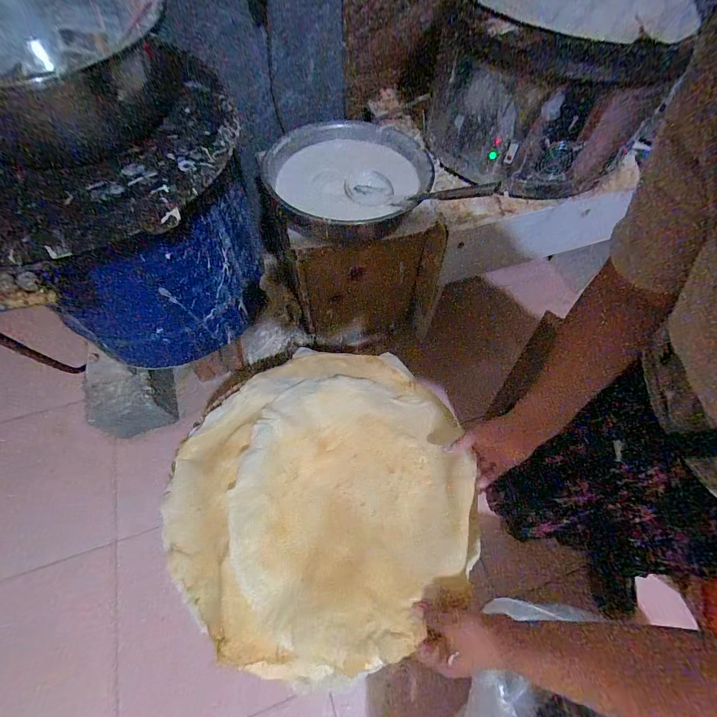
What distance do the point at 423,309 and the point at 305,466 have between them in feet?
2.348

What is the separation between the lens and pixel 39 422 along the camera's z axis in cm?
103.3

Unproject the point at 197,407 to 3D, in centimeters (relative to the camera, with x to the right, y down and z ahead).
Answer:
(-58.2, 17.9, 122.4)

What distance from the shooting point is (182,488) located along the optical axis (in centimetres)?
58.1

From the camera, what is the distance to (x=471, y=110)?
74.8 centimetres

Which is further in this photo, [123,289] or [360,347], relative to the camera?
[360,347]

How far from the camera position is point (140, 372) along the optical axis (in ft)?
3.285

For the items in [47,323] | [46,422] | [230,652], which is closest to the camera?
[230,652]

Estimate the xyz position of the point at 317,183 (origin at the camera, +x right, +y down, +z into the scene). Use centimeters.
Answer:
(-9.1, -39.2, 75.5)

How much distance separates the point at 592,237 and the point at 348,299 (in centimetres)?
74.6

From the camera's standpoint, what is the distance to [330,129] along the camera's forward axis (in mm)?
810

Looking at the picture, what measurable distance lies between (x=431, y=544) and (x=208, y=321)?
728 mm

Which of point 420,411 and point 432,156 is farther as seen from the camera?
point 432,156

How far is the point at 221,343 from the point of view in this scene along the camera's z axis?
0.972m

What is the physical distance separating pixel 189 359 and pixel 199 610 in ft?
2.042

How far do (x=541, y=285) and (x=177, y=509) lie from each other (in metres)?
1.369

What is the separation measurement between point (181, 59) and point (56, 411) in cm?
104.4

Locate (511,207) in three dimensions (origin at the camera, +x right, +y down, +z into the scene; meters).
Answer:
(0.383, -0.378, 0.847)

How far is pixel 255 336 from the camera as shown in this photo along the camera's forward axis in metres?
1.067

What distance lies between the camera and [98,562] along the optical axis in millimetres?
1000

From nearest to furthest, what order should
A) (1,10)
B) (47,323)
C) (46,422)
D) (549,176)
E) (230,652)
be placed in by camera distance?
(230,652) < (1,10) < (549,176) < (47,323) < (46,422)

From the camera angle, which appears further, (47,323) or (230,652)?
(47,323)

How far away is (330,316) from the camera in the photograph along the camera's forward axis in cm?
107.9
